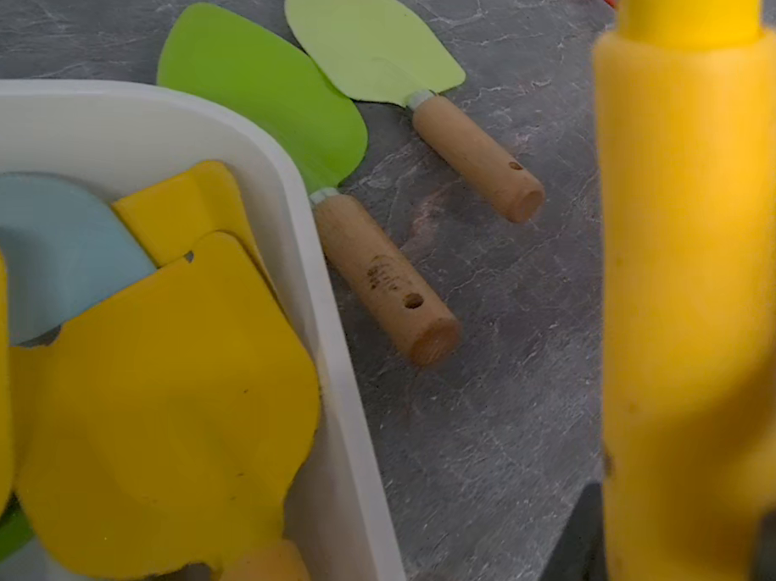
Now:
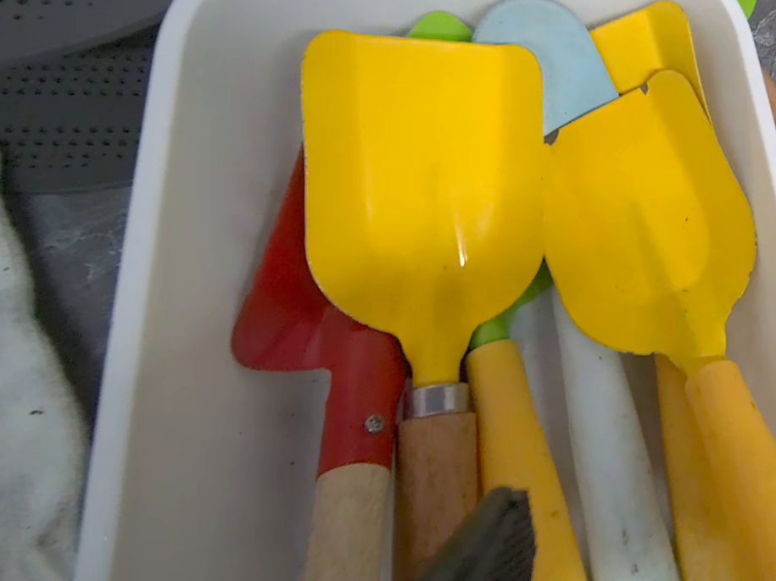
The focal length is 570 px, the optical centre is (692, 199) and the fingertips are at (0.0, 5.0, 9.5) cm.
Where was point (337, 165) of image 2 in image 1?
out of view
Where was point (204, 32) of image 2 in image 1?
out of view
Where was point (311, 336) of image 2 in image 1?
out of view
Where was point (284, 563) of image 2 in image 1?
out of view
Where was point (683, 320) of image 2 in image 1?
[230, 511]
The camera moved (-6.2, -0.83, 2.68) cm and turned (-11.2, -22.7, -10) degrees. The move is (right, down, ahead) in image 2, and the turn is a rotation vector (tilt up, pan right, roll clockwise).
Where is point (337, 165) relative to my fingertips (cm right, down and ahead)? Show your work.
Same point in image 1: out of view, so can't triangulate
Depth ≈ 16.4 cm
Right of the camera = (x - centre x) · depth / focal length = (337 - 692) · 16.4 / 570 = -10.2 cm
Down from the camera = (y - centre y) · depth / focal length = (165 - 199) · 16.4 / 570 = -1.0 cm
Offset = (right, down, depth) - fingertips = (-10.2, -1.0, 16.4) - (0.0, 5.0, 9.5) = (-10.2, -6.0, 6.9) cm
Would the fingertips close on that exact spot? no
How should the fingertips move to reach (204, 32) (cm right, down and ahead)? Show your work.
Same point in image 1: out of view, so can't triangulate
Depth ≈ 15.1 cm
Right of the camera ≈ -13.0 cm
Down from the camera ≈ -4.1 cm
Offset = (right, down, depth) - fingertips = (-13.0, -4.1, 15.1) - (0.0, 5.0, 9.5) = (-13.0, -9.1, 5.6) cm
Would the fingertips close on that exact spot? no
